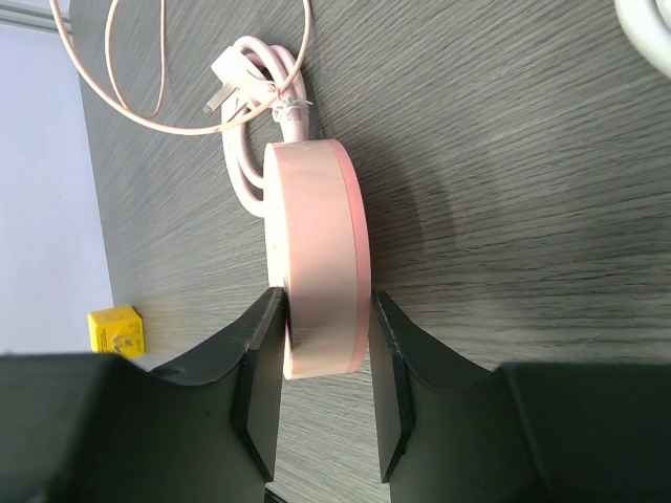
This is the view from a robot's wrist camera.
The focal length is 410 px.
Looking at this photo, is the surface at 375,127 or the surface at 187,40 farther from where the picture was taken? Format: JSON
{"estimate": "surface at 187,40"}
How far is the surface at 14,307 away from the surface at 187,40 in centimeters? No need to be exact. Format: JSON
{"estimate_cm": 61}
Tell me the distance from the viewpoint to the surface at 14,307. Use centimeters. No need to be exact. Format: JSON
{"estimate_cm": 68}
